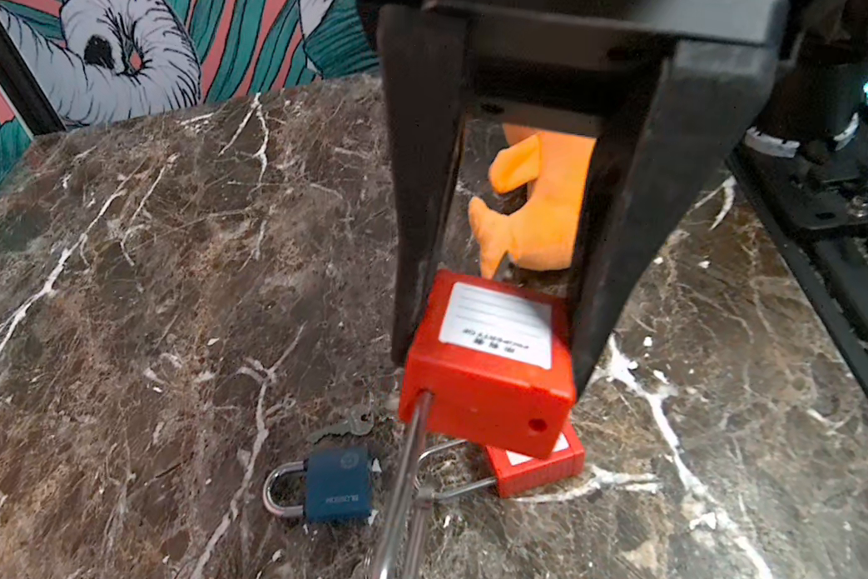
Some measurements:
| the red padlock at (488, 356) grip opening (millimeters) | 38 |
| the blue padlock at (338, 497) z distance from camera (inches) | 11.8 |
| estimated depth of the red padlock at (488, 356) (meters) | 0.132 |
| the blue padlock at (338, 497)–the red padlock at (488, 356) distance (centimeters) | 18.6 |
